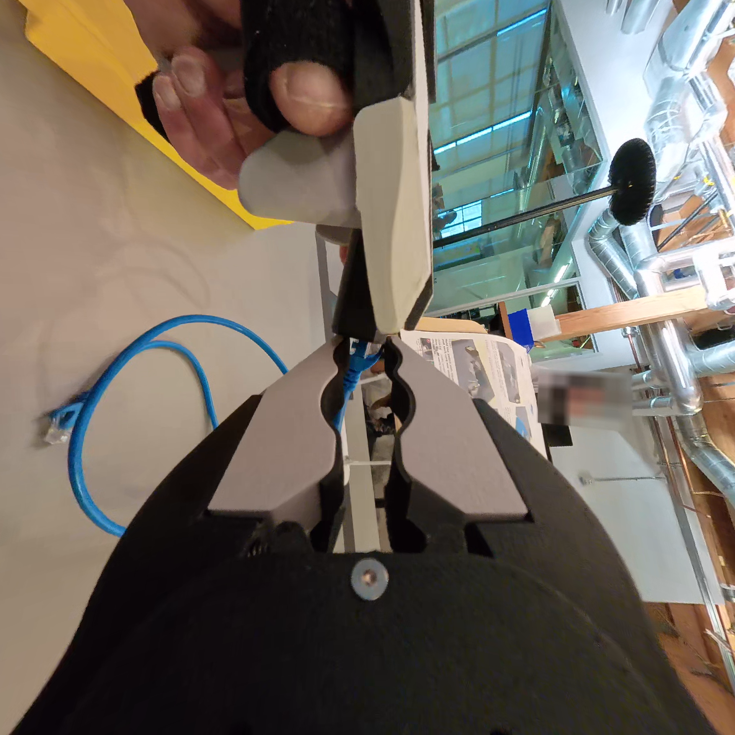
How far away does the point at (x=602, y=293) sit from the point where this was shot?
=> Looks like 370.0 cm.
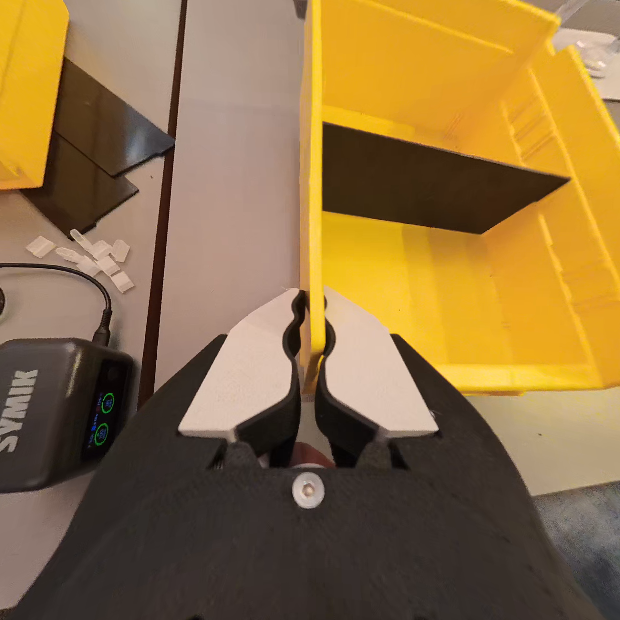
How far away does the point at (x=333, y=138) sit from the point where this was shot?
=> Looks like 16.0 cm.
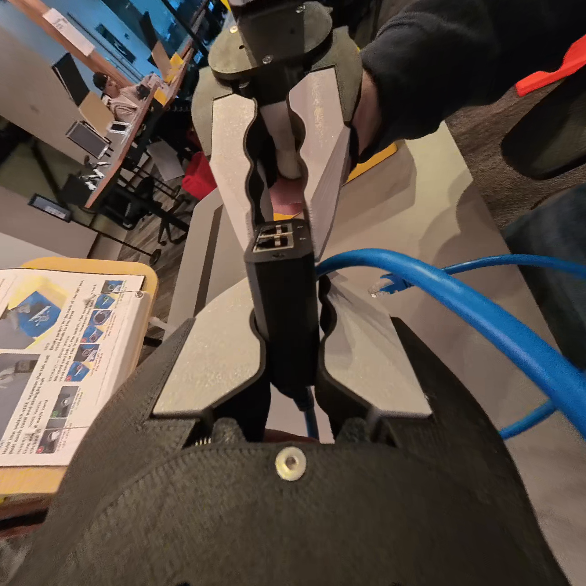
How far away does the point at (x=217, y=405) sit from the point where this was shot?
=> Looks like 6.3 cm.
